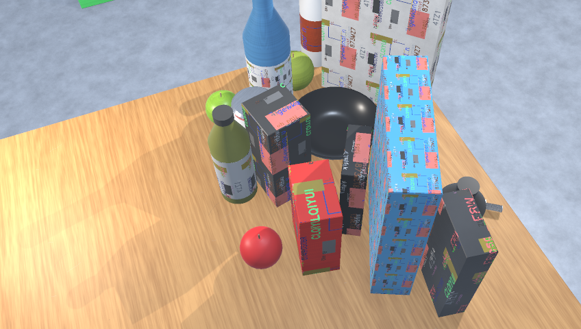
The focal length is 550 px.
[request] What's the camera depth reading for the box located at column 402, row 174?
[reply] About 608 mm.
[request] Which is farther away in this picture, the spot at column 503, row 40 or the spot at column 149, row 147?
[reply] The spot at column 503, row 40.
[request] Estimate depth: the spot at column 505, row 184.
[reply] About 1659 mm.
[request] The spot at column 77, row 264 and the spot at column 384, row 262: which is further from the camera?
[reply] The spot at column 77, row 264.
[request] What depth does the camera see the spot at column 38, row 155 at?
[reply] About 1002 mm.
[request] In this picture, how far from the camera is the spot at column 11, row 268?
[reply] About 873 mm.
